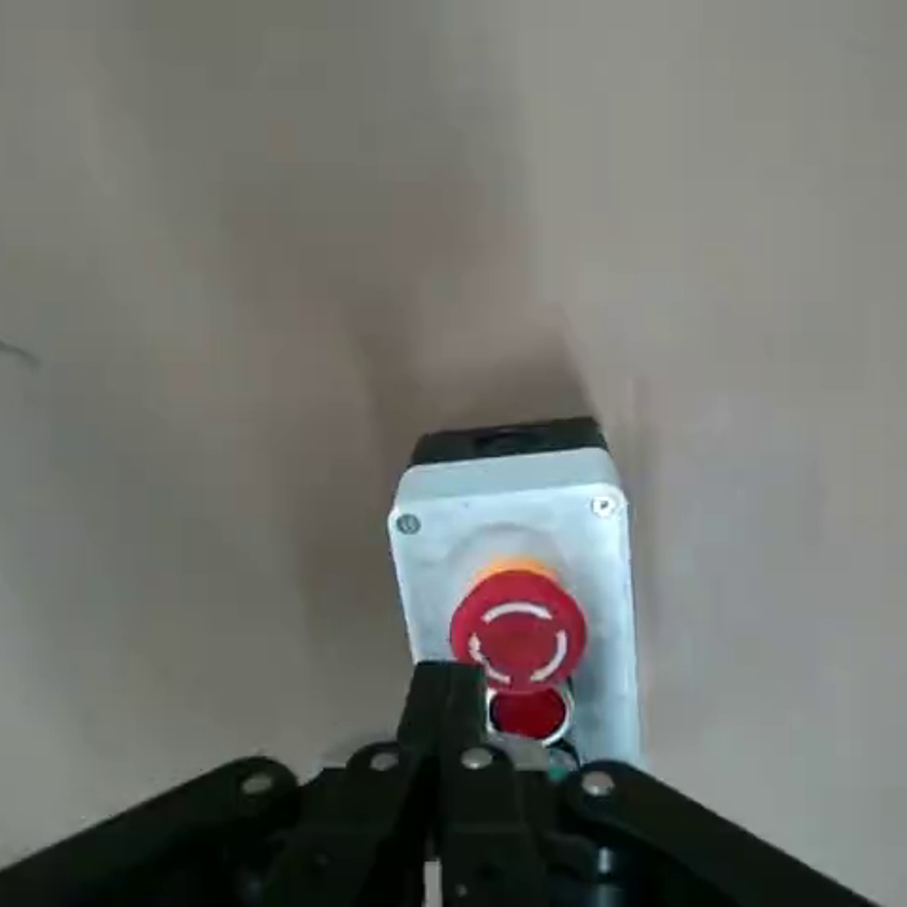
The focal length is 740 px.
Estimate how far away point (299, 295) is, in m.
0.26
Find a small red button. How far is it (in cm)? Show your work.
Pixel: (516, 624)
Edge pixels: (471, 590), (569, 672)
Size in pixels = √((569 − 471)² + (672 − 590)²) = 128 px
Real size ≈ 3.7 cm
Distance from the camera = focal length × real size ÷ size in pixels = 740 × 3.7 ÷ 128 = 21.4 cm
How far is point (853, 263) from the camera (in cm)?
25.0
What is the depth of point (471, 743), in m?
0.12
